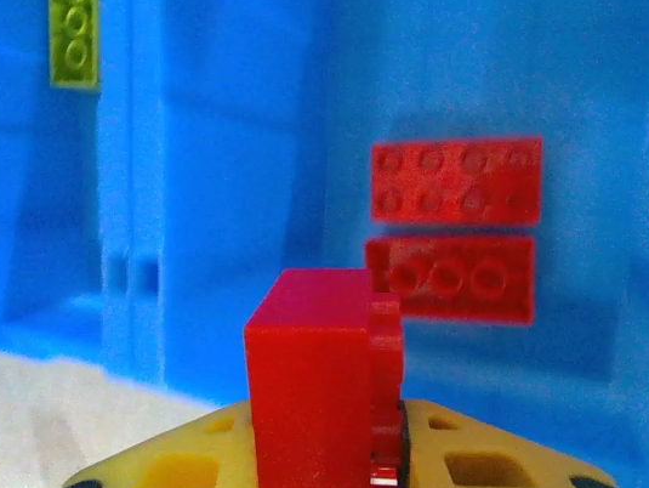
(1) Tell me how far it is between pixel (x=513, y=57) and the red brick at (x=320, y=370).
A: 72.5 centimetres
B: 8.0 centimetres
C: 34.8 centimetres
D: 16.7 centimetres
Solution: D
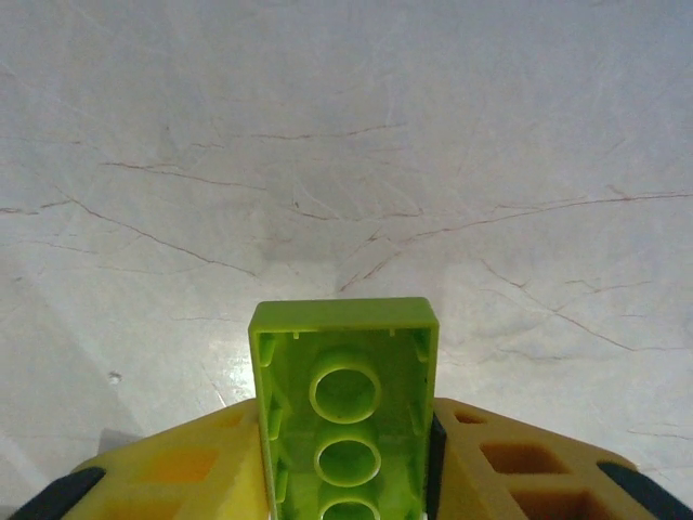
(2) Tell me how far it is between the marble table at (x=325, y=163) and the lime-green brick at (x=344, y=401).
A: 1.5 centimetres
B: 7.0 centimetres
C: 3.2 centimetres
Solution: B
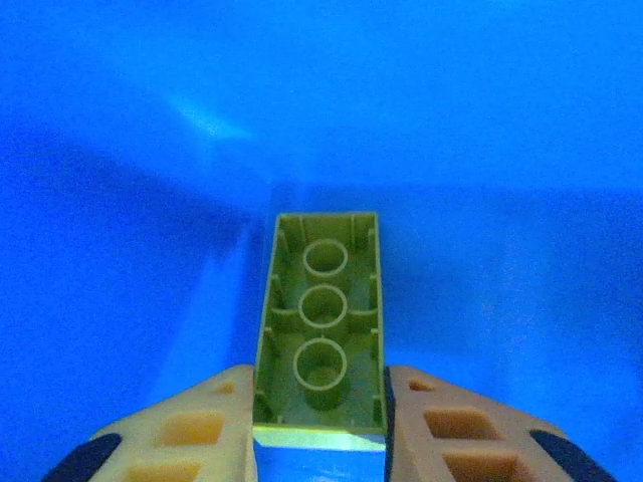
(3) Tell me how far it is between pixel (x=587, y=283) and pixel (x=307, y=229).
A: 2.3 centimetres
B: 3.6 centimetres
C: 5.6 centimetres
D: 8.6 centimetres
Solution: D
